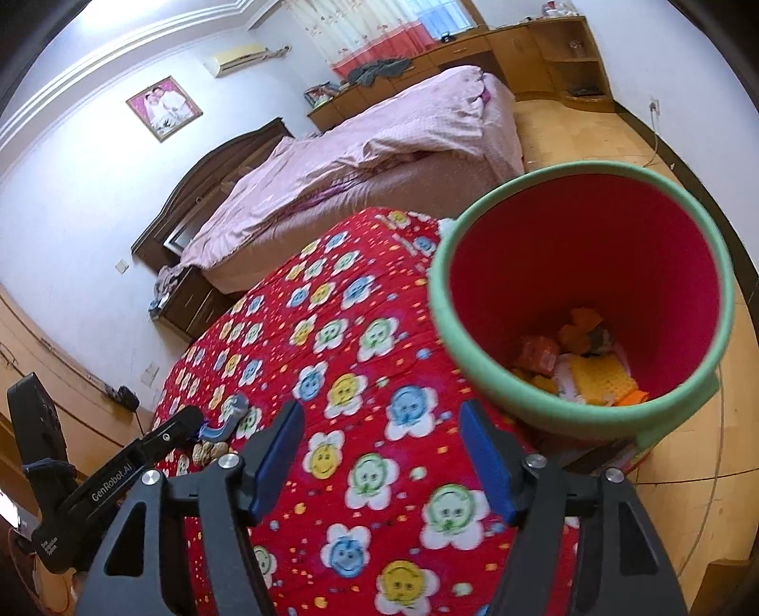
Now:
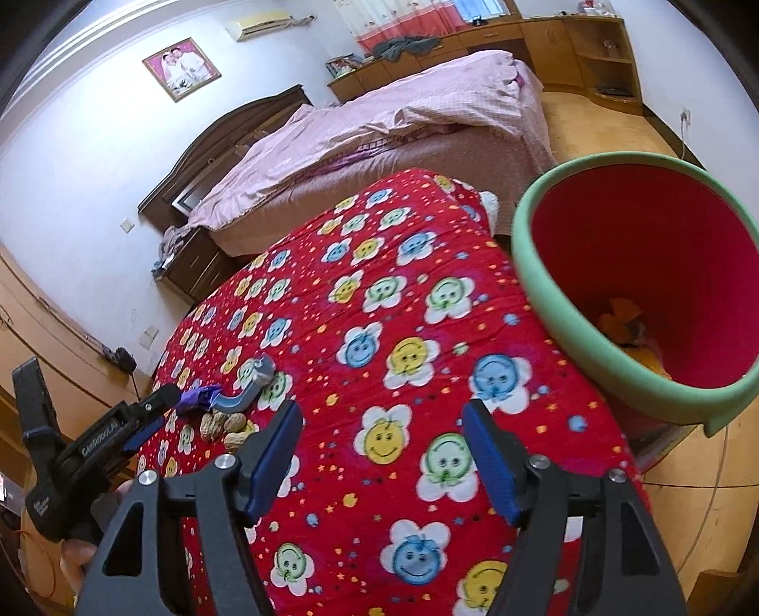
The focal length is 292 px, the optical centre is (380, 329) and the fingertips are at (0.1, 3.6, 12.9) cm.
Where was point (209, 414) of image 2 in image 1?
[199, 444]
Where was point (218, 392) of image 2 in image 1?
[206, 425]
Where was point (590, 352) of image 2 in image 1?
[485, 381]
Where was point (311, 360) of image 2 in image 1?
[275, 396]
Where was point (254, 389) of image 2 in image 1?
[232, 422]
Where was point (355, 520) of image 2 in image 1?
[303, 525]
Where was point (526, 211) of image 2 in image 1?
[445, 249]
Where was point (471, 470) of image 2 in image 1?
[385, 484]
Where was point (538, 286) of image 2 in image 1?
[444, 325]
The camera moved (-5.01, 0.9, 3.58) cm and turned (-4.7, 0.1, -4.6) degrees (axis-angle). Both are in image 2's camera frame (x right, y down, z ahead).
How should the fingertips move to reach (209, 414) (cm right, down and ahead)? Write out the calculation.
Match in image 1: (199, 444)
Lens distortion: too large to triangulate
Depth ≈ 24.8 cm
Right of the camera ≈ -17.2 cm
Down from the camera ≈ 8.6 cm
Offset = (right, down, depth) − fingertips = (-17.2, 8.6, 24.8) − (0.1, 3.6, 12.9) = (-17.3, 5.0, 11.9) cm
Would the fingertips close on that exact spot? no
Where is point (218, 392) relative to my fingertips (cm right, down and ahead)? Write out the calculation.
Match in image 1: (206, 425)
Lens distortion: too large to triangulate
Depth ≈ 26.3 cm
Right of the camera ≈ -16.7 cm
Down from the camera ≈ 6.5 cm
Offset = (right, down, depth) − fingertips = (-16.7, 6.5, 26.3) − (0.1, 3.6, 12.9) = (-16.8, 2.9, 13.4) cm
Would the fingertips close on that exact spot? no
